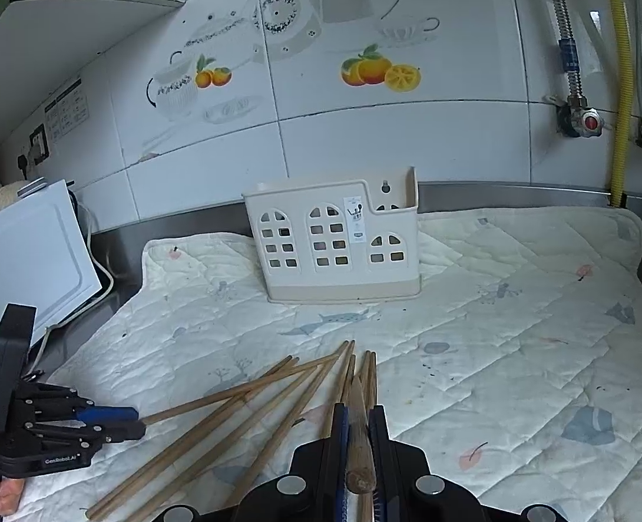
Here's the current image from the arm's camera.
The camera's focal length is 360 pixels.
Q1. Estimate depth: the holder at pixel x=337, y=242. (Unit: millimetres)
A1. The distance from the camera to the holder at pixel x=337, y=242 comes out to 397 millimeters.

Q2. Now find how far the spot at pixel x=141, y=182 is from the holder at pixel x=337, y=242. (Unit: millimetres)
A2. Going straight from the holder at pixel x=337, y=242 to the spot at pixel x=141, y=182 covers 428 millimeters.

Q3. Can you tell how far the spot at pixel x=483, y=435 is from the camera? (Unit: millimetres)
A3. Measured from the camera, the spot at pixel x=483, y=435 is 210 millimeters away.

